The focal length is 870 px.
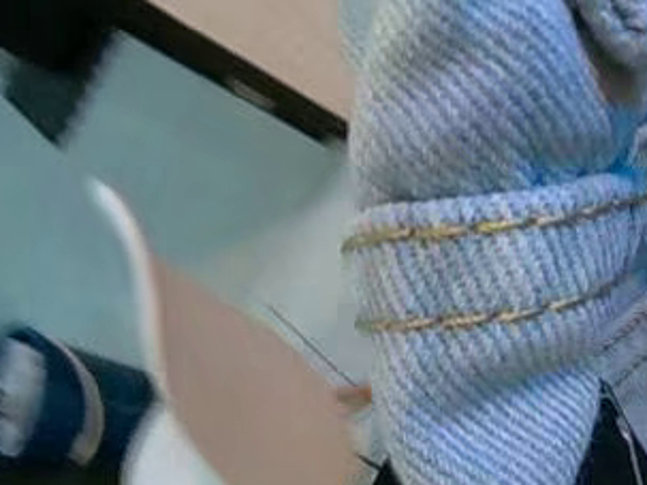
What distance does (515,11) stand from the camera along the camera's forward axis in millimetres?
67

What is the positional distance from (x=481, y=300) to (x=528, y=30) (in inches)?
0.85

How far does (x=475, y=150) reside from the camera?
6.8 cm

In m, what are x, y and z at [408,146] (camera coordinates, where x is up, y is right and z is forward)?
(0.008, 0.007, 0.069)

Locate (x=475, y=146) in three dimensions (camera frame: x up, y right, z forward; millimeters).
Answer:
(8, 12, 68)

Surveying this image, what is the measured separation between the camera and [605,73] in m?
0.072

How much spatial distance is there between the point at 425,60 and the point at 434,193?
0.034 ft

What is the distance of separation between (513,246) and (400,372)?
14 mm

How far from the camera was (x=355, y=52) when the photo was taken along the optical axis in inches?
2.96

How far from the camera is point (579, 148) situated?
0.231 ft

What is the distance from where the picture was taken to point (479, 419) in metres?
0.068

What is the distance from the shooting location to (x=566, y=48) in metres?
0.069

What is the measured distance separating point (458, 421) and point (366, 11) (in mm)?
35

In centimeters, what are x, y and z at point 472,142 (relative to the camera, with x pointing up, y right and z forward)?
(0.8, 1.2, 6.8)

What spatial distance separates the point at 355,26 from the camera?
74 millimetres

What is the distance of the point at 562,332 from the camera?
0.227ft

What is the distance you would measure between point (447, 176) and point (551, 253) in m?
0.011
